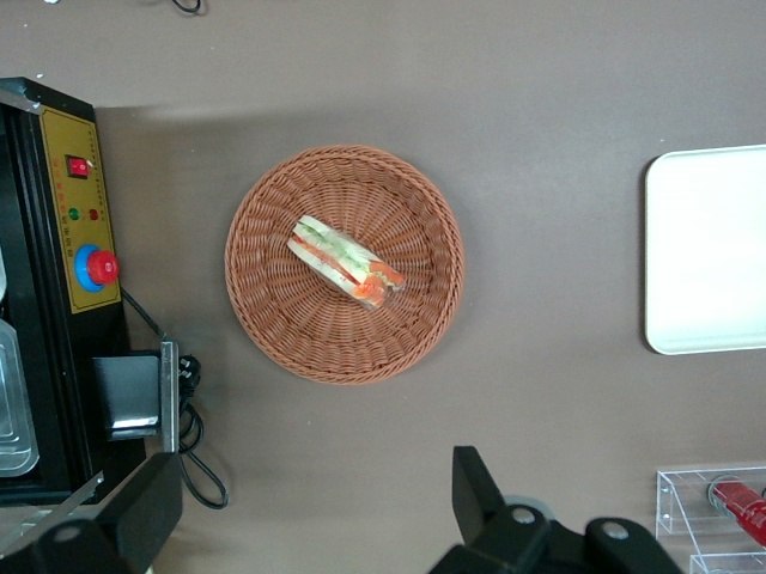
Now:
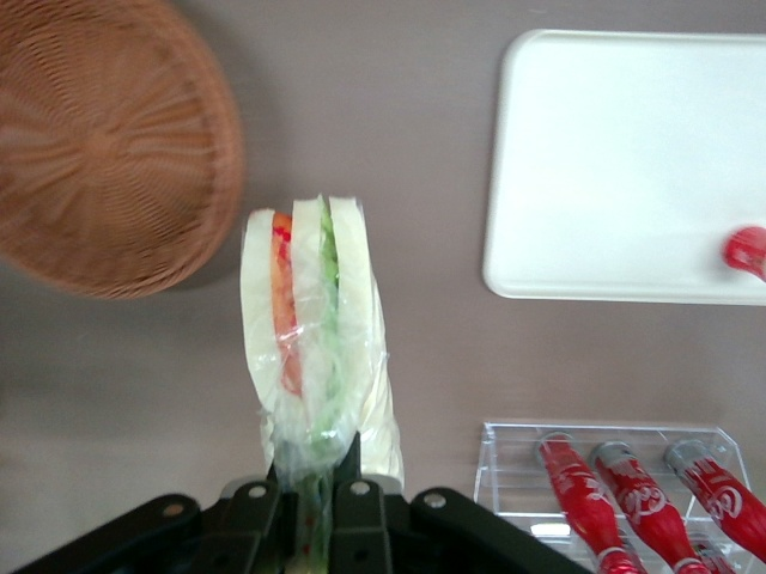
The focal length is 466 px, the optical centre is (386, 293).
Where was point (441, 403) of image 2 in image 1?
[617, 455]
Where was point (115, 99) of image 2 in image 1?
[360, 231]
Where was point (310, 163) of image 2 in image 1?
[501, 263]
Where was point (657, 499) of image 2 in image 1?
out of view
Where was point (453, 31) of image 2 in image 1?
[602, 160]
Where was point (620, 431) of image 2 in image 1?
out of view
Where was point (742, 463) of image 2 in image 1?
out of view
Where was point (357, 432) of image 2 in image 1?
moved
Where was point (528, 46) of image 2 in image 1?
[660, 163]
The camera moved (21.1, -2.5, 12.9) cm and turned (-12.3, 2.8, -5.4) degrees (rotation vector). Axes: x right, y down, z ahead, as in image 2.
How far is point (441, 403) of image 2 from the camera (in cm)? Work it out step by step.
In image 1: (617, 455)
Lens distortion: small
Without the rotation = (617, 455) rotated by (12.3, -2.8, 5.4) degrees = (568, 365)
Disparity in x = 568 - 441 = 127 px
Pixels from centre = 568 - 386 = 182 px
Depth = (focal length * move right - pixels from centre * move ahead) / disparity = (466 * 21.1 - 182 * 12.9) / 127 = (9832.6 - 2347.8) / 127 = 7484.8 / 127 = 58.9 cm
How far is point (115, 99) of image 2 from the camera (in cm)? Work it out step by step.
In image 1: (360, 231)
Lens distortion: small
Without the rotation = (360, 231) rotated by (12.3, -2.8, 5.4) degrees = (346, 121)
Disparity in x = 346 - 115 = 231 px
Pixels from centre = 346 - 386 = -40 px
Depth = (focal length * move right - pixels from centre * move ahead) / disparity = (466 * 21.1 - (-40) * 12.9) / 231 = (9832.6 - (-516)) / 231 = 10348.6 / 231 = 44.8 cm
